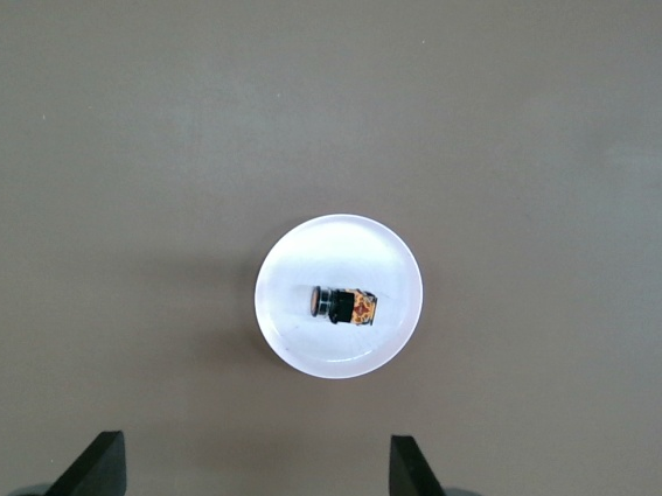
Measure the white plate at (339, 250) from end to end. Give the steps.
True span ≈ 18.4 cm
Edge pixels: (279, 355), (397, 237)
Span in the image = sqrt((397 - 279)^2 + (355 - 237)^2) = 167 px
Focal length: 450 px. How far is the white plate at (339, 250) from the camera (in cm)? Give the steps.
Depth = focal length * true span / span in the image = 450 * 18.4 / 167 = 49.6 cm
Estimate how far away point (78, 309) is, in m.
0.50
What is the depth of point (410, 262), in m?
0.50
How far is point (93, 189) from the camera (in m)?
0.48
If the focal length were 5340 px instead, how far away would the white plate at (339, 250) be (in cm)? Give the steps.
Depth = focal length * true span / span in the image = 5340 * 18.4 / 167 = 588.4 cm
